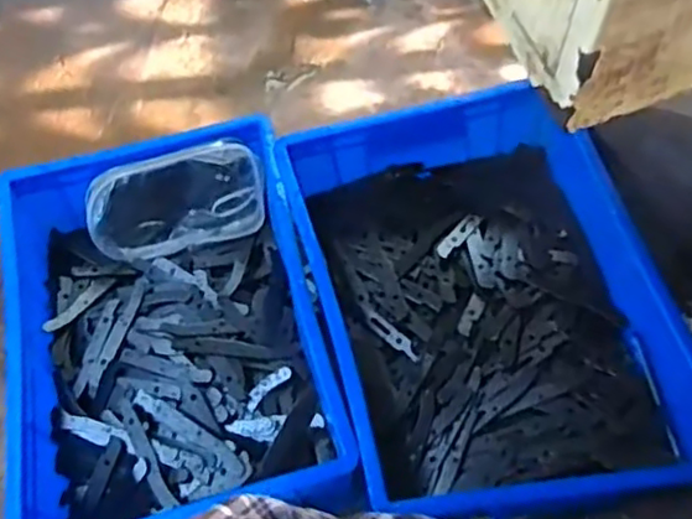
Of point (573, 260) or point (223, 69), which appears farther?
point (223, 69)

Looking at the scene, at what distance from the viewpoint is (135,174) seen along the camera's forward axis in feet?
2.47

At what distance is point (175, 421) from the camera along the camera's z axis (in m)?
0.67

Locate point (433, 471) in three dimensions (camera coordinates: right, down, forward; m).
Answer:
(0.078, 0.195, 0.681)

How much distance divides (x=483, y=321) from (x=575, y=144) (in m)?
0.20

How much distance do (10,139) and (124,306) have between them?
1.17 meters

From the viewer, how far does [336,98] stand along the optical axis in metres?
1.72

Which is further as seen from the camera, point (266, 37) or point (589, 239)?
point (266, 37)

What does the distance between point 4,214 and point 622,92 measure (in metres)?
0.58

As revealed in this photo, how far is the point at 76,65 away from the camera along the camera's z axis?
1.80 metres

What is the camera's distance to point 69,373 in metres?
0.71

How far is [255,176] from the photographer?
2.594ft

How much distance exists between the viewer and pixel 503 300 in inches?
29.49

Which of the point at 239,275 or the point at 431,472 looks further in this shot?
the point at 239,275

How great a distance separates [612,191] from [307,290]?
0.985ft

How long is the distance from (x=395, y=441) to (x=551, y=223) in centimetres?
28.0

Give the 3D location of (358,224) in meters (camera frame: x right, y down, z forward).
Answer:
(0.010, -0.037, 0.815)

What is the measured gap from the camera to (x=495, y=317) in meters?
0.74

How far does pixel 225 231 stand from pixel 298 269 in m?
0.16

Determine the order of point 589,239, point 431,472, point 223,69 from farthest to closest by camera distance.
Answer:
point 223,69 > point 589,239 > point 431,472

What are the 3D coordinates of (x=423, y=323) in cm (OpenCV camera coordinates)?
(7.5, 6.5, 74.8)

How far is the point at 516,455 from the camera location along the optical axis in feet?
2.24

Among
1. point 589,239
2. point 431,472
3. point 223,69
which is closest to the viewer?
point 431,472
